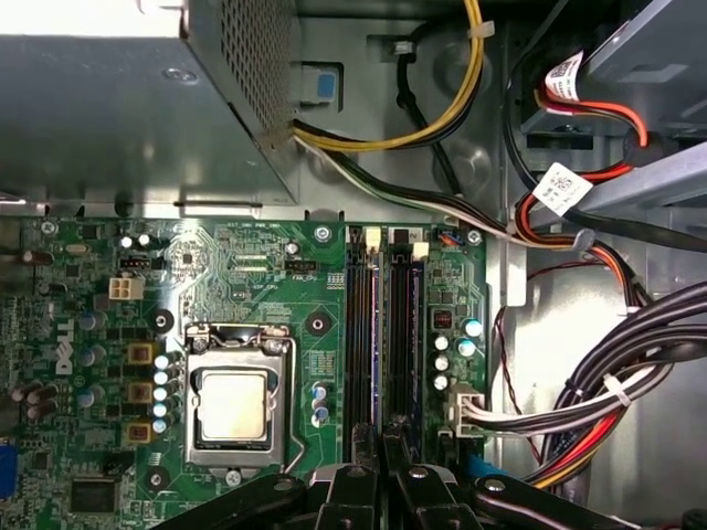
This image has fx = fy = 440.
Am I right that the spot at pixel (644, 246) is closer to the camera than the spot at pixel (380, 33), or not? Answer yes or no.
yes
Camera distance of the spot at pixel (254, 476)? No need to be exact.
8 inches
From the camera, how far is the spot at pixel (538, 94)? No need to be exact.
7 inches
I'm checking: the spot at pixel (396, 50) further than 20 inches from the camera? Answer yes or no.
no
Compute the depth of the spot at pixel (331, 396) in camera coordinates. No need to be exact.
8 inches
